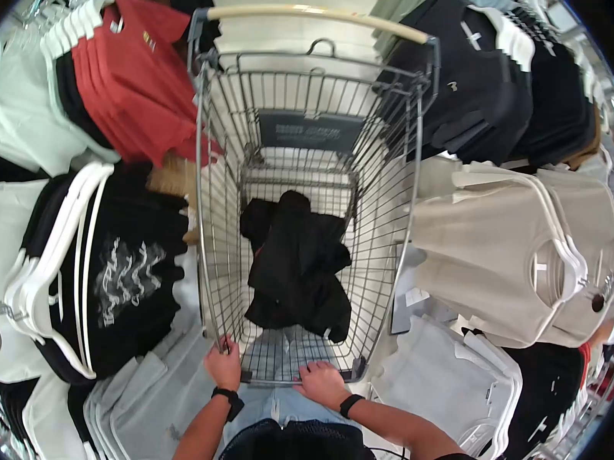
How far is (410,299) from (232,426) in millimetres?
901

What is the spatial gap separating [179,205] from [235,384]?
2.351 feet

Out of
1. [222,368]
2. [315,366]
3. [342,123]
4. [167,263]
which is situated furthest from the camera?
[167,263]

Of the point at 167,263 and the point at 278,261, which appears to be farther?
the point at 167,263

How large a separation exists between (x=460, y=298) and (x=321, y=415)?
0.603 meters

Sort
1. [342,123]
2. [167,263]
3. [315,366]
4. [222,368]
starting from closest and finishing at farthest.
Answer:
[222,368], [315,366], [342,123], [167,263]

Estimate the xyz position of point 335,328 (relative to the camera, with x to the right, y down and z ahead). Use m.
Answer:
(0.096, 0.318, 0.717)

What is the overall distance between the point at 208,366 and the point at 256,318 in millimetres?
292

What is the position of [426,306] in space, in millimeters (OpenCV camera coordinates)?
(823, 512, 1407)

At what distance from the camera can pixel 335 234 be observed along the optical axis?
771mm

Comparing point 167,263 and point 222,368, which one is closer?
point 222,368

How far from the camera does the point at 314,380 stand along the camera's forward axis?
49.0 cm

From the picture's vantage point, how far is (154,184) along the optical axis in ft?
2.251

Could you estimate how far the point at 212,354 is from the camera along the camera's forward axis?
45.7cm

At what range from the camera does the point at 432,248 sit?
84.7 cm

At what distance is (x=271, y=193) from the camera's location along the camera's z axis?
0.810 meters

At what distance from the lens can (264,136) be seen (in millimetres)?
598

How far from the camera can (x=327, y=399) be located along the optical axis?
18.23 inches

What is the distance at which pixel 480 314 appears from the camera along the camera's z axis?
0.592 metres

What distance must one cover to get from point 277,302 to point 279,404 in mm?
320

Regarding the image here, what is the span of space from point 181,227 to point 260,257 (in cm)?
42.5

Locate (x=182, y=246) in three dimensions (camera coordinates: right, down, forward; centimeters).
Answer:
(-51.7, 6.8, 88.9)
